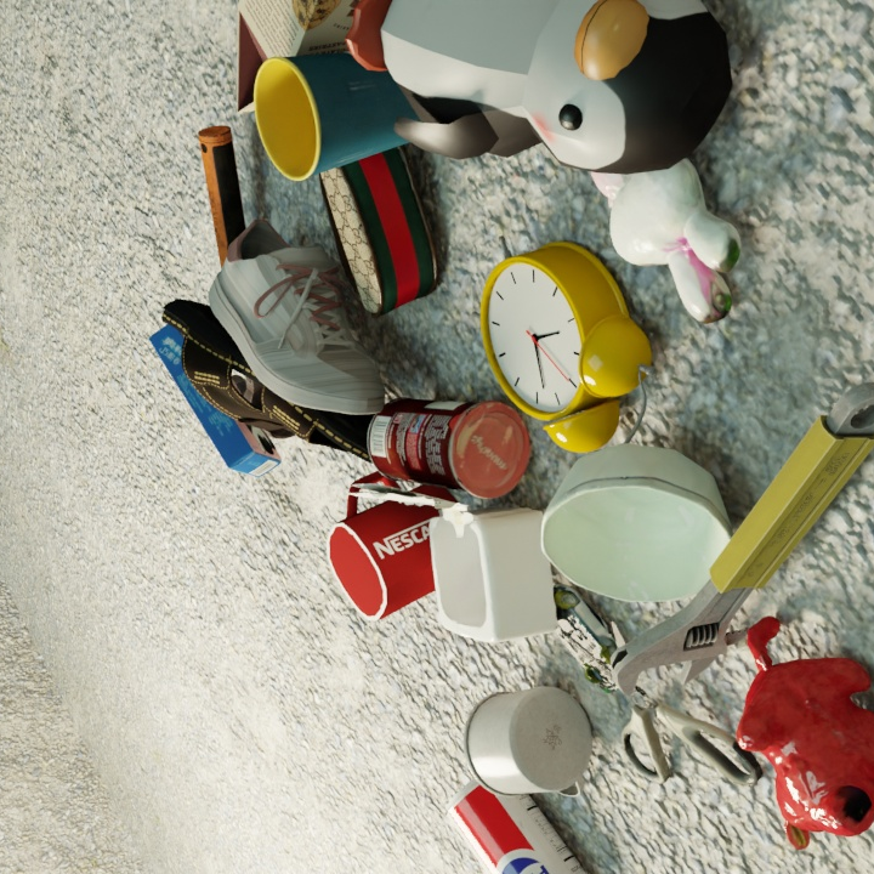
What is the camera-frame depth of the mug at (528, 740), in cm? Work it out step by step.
Edge pixels: (465, 740), (592, 740)
True span across the line of sight: about 10.2 cm
Span in pixels = 592 - 465 = 127 px
Focal length: about 1110 px
Distance = focal length * true span / span in pixels = 1110 * 10.2 / 127 = 89.1 cm
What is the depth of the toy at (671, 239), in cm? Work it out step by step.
Edge pixels: (610, 174), (710, 323)
True span across the line of sight: about 10.1 cm
Span in pixels = sqrt((710 - 610)^2 + (323 - 174)^2) = 179 px
Distance = focal length * true span / span in pixels = 1110 * 10.1 / 179 = 62.6 cm
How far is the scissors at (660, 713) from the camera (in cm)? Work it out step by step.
Edge pixels: (559, 629), (759, 780)
True span across the line of sight: about 17.7 cm
Span in pixels = sqrt((759 - 559)^2 + (780 - 629)^2) = 251 px
Distance = focal length * true span / span in pixels = 1110 * 17.7 / 251 = 78.3 cm
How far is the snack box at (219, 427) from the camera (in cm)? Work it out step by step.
Edge pixels: (158, 331), (265, 473)
True span across the line of sight: about 17.1 cm
Span in pixels = sqrt((265 - 158)^2 + (473 - 331)^2) = 178 px
Distance = focal length * true span / span in pixels = 1110 * 17.1 / 178 = 106.6 cm
